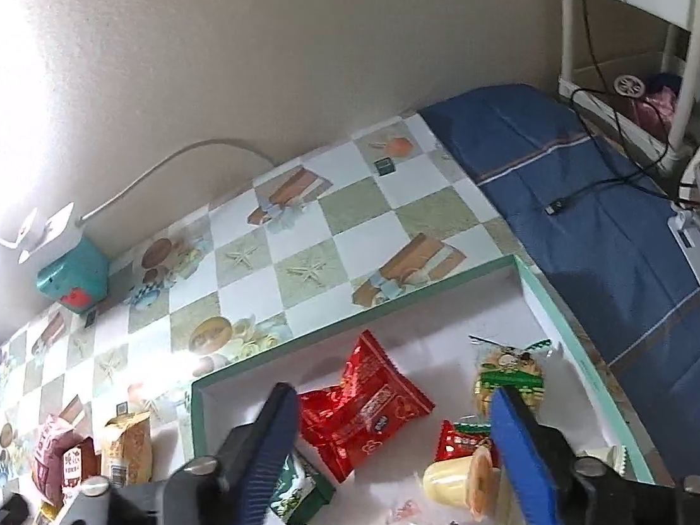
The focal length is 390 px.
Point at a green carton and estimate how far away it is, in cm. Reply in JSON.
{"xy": [300, 493], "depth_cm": 23.0}
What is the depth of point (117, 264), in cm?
44.9
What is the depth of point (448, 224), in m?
0.363
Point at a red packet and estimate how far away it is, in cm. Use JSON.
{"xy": [366, 411], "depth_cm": 24.7}
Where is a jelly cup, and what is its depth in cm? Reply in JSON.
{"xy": [461, 484], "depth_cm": 21.1}
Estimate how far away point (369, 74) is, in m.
0.427
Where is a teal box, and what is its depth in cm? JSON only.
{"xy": [72, 278], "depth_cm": 36.5}
